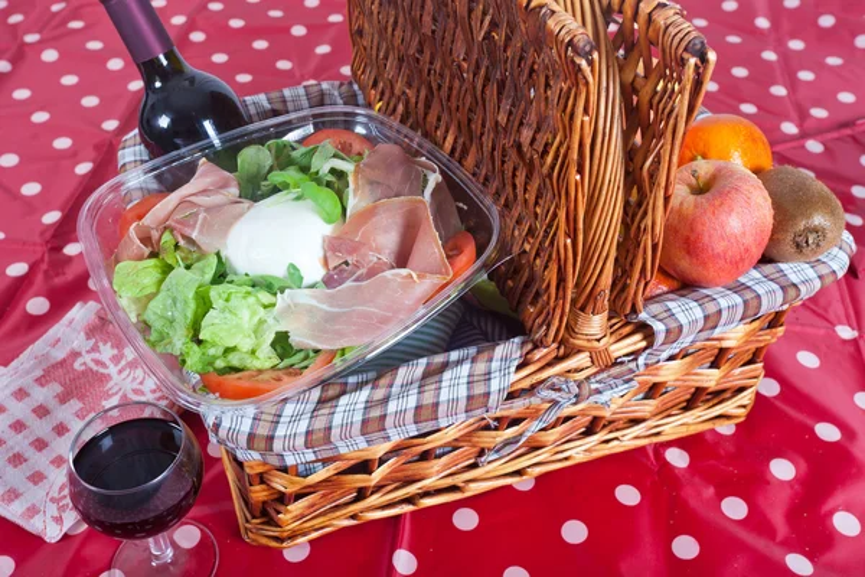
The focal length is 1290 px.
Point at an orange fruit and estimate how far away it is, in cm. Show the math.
Location: (727, 142)
Edge pixels: (685, 136), (770, 149)
Size in pixels = √((770 − 685)² + (149 − 136)²) = 86 px
Actual size ≈ 5.7 cm
Depth = focal length × actual size ÷ size in pixels = 1290 × 5.7 ÷ 86 = 85.5 cm
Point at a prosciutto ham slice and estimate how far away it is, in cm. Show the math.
Location: (366, 292)
Edge pixels: (296, 346), (431, 219)
Size in pixels = √((431 − 296)² + (346 − 219)²) = 185 px
Actual size ≈ 10.7 cm
Depth = focal length × actual size ÷ size in pixels = 1290 × 10.7 ÷ 185 = 74.6 cm
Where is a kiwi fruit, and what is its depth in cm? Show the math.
Location: (800, 215)
Edge pixels: (787, 166), (812, 260)
Size in pixels = √((812 − 787)² + (260 − 166)²) = 97 px
Actual size ≈ 6.0 cm
Depth = focal length × actual size ÷ size in pixels = 1290 × 6.0 ÷ 97 = 79.8 cm
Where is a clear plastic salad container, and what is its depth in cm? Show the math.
Location: (228, 144)
Edge pixels: (87, 266), (490, 202)
Size in pixels = √((490 − 87)² + (266 − 202)²) = 408 px
Actual size ≈ 26.2 cm
Depth = focal length × actual size ÷ size in pixels = 1290 × 26.2 ÷ 408 = 82.8 cm
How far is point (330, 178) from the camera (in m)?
0.806
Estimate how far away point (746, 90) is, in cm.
113.2
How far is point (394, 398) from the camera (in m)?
0.725
